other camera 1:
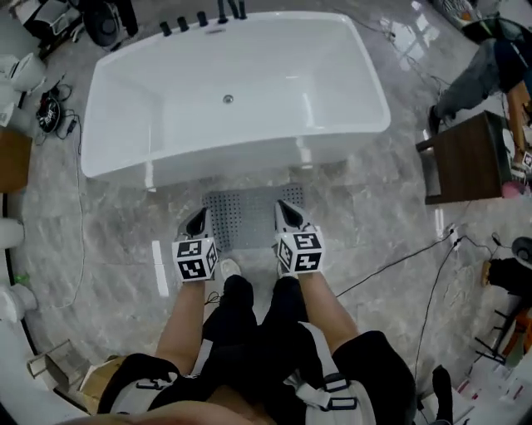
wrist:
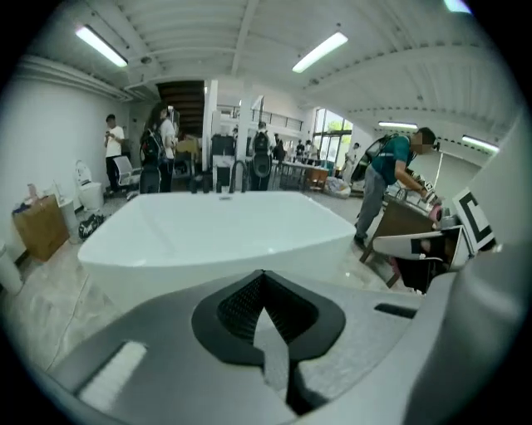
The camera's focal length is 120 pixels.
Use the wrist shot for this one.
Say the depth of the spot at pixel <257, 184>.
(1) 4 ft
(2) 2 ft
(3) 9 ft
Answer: (3) 9 ft
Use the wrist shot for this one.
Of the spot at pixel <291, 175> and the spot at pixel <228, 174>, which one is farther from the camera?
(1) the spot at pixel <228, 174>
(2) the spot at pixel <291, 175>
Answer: (2) the spot at pixel <291, 175>
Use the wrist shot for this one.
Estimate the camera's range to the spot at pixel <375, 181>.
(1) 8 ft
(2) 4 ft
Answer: (2) 4 ft
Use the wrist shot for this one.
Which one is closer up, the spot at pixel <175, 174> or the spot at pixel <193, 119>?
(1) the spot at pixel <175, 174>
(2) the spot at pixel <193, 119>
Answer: (1) the spot at pixel <175, 174>
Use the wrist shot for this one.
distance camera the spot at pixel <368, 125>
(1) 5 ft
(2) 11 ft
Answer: (2) 11 ft
